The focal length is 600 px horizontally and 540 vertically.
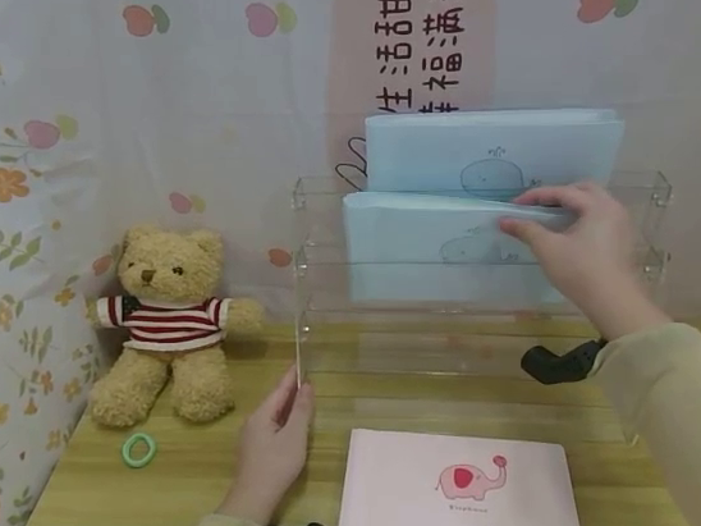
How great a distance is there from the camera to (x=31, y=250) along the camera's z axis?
623 mm

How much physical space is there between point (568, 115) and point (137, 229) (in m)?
0.509

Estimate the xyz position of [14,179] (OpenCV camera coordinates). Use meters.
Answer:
(-0.330, -0.091, 0.578)

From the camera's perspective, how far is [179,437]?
0.690 metres

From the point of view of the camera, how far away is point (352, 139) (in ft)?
2.107

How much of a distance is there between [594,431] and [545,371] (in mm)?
247

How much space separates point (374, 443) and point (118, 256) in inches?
15.63

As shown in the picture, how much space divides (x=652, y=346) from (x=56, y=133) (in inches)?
21.65

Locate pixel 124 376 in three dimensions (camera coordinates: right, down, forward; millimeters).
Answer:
(-272, 152, 710)

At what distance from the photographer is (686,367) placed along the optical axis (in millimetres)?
405

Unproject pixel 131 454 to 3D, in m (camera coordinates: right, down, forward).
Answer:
(-0.247, 0.239, 0.661)

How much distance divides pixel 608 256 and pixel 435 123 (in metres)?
0.200

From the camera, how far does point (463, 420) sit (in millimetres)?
680

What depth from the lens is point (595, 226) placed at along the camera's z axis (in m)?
0.494

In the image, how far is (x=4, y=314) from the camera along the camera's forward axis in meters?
0.604

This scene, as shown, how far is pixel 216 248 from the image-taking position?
0.762 m

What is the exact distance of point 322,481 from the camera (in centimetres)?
63.3

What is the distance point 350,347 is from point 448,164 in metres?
0.320
